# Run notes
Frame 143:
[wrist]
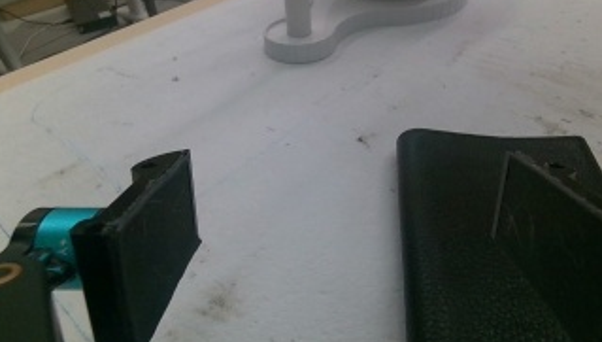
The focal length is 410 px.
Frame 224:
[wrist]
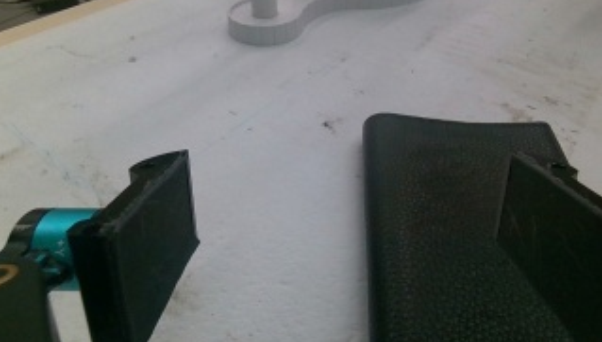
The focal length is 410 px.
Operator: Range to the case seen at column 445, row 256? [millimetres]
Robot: 156mm.
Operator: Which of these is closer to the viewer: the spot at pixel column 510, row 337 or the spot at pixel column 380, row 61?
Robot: The spot at pixel column 510, row 337.
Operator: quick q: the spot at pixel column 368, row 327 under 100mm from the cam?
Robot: No.
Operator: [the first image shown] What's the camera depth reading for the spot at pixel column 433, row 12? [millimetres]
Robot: 362mm.
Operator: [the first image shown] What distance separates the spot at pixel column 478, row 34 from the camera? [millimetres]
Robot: 342mm.
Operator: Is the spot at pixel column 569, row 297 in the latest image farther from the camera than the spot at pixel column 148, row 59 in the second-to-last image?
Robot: No.
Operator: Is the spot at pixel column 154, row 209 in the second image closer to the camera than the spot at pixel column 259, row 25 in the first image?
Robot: Yes.
